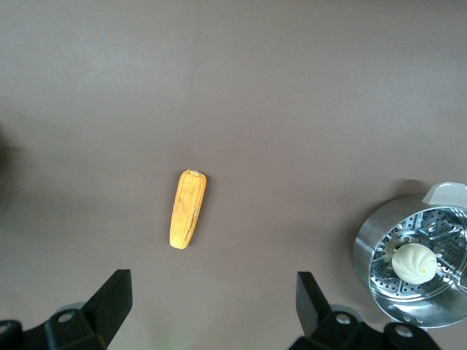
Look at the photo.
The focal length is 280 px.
From the image, the width of the corn located at x=192, y=182 is estimated at 0.05m.
